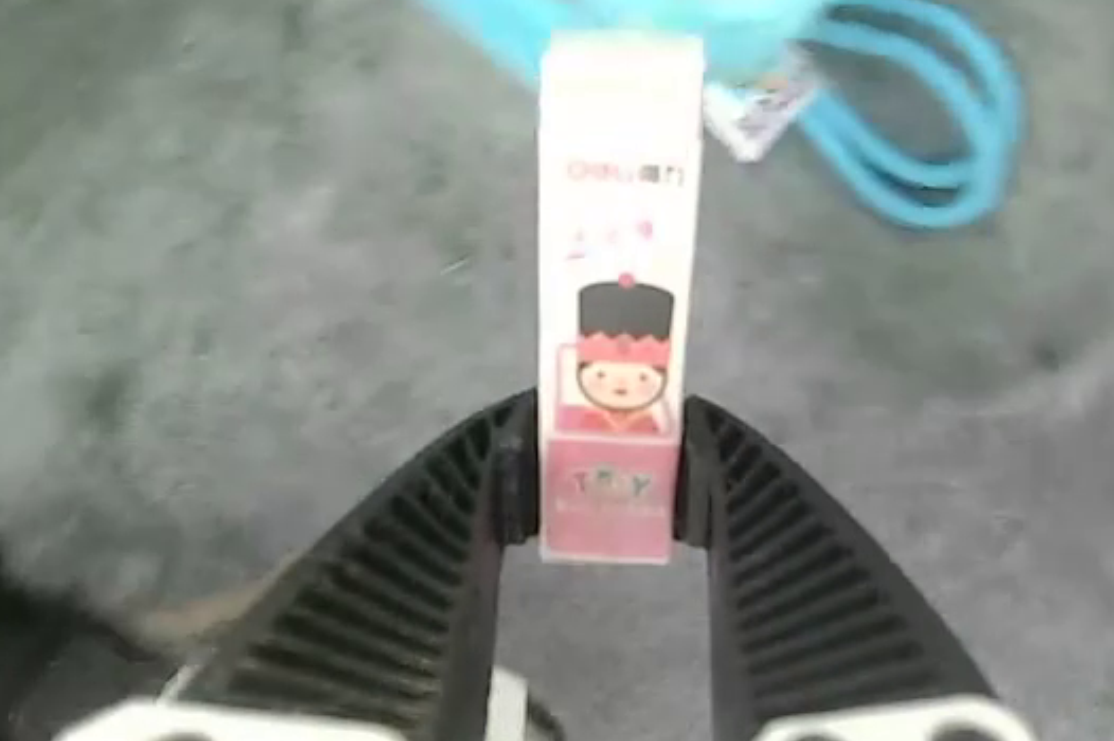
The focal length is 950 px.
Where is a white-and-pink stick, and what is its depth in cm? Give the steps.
Pixel: (615, 255)
Edge pixels: (538, 297), (687, 297)
Size in pixels = 687 - 538 = 149 px
Actual size ≈ 1.7 cm
Distance = focal length × actual size / size in pixels = 950 × 1.7 / 149 = 10.8 cm
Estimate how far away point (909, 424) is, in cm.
24.7
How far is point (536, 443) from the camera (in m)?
0.123
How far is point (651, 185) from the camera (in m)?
0.106
